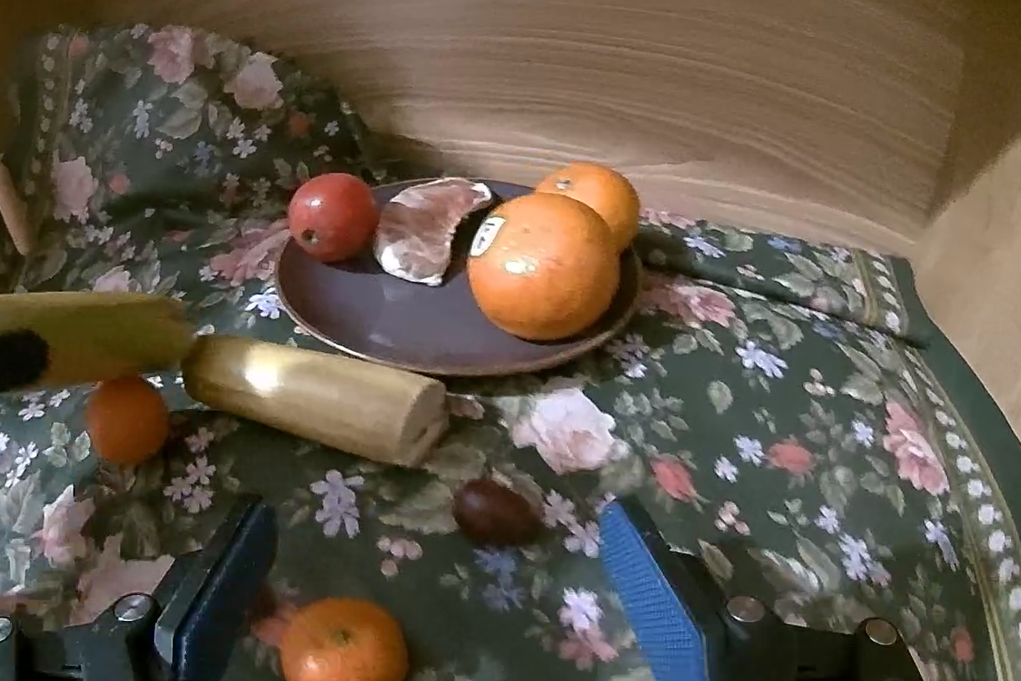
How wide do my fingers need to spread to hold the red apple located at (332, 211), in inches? The red apple located at (332, 211): about 1.9 in.
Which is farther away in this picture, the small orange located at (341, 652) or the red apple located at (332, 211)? The red apple is further.
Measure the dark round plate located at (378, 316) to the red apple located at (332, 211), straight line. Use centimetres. 5.9 cm or so.
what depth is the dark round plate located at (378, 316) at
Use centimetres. Around 24.9 cm.
